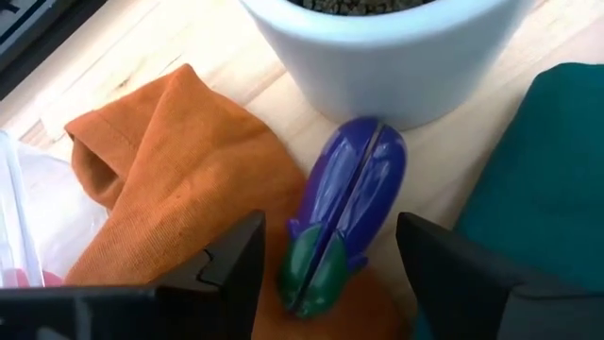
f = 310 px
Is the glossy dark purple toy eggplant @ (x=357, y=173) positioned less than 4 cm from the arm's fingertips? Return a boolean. True
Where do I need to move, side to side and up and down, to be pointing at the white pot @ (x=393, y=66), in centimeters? 1.5 cm right, 5.3 cm up
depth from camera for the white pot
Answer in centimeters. ~8.5 cm
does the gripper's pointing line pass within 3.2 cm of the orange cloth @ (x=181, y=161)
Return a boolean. False
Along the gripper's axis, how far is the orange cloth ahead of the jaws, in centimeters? ~1.5 cm
